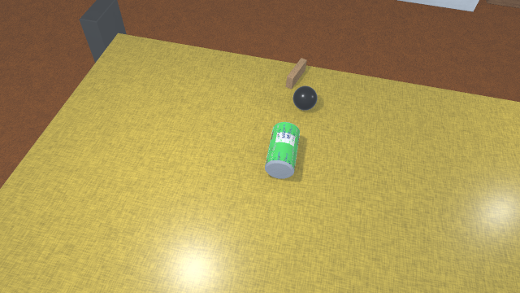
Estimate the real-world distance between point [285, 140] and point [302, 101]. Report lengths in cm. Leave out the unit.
15.6
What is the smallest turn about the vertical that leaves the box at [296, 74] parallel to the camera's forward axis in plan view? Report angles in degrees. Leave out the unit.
26
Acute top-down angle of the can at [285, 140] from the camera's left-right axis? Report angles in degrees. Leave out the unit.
80
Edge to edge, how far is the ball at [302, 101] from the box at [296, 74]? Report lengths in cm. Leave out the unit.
4.0
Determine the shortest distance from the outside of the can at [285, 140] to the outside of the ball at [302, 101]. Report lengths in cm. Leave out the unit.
8.9
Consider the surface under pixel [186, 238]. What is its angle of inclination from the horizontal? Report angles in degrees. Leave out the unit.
0
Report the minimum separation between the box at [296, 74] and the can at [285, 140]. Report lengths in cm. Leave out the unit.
18.0
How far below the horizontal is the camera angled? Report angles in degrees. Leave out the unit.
51
